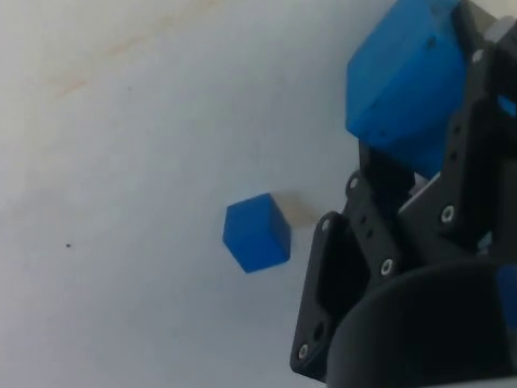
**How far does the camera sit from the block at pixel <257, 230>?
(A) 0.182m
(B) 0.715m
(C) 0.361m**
C

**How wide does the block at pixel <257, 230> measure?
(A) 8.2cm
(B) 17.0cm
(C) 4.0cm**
C

